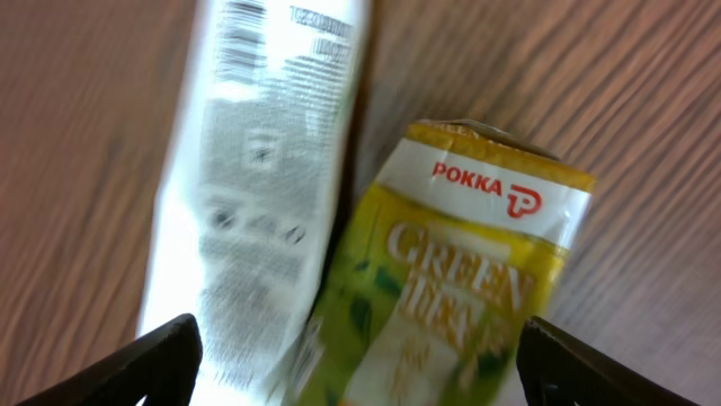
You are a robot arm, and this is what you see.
<question>The barcode at (x=241, y=41) — how far ahead of the fingertips along the approach axis (centimetres)? Return JSON.</question>
<answer>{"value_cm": 4.0}</answer>
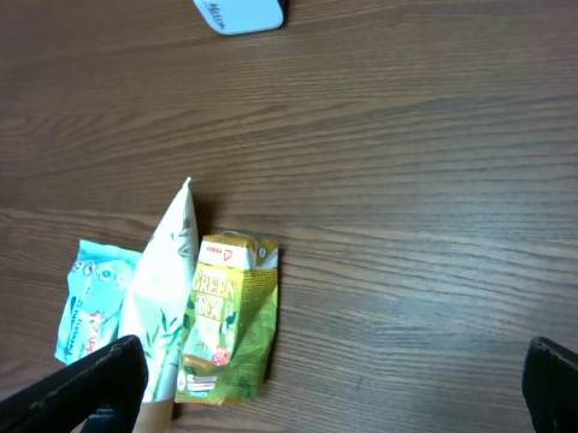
<question>The teal packet — how far ahead of the fingertips along the approach axis (centimetres)? Return JSON.</question>
<answer>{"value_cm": 23.7}</answer>
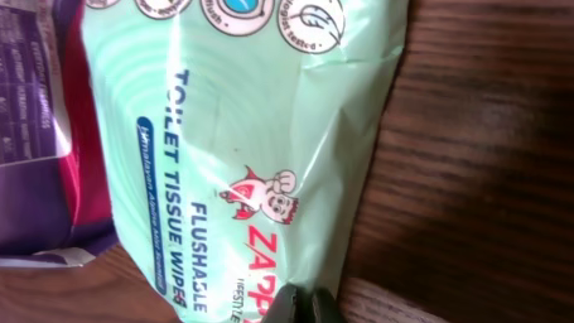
<question>The packet at (x=245, y=24) — how far ahead of the fingertips along the approach axis (centimetres)? Return JSON.</question>
<answer>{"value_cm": 1.7}</answer>
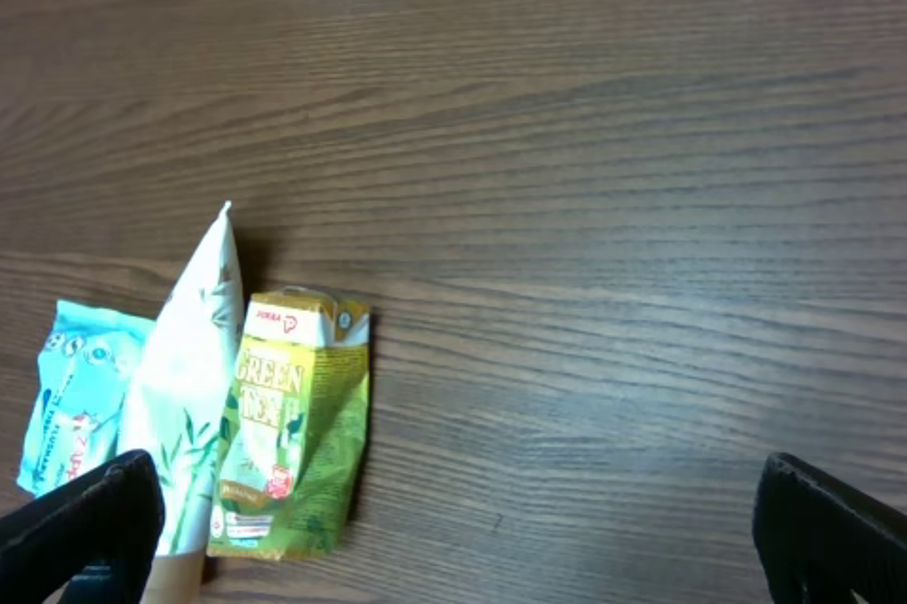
<question>The teal packet — how far ahead of the fingertips along the approach axis (centimetres)? Return JSON.</question>
<answer>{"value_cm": 23.7}</answer>
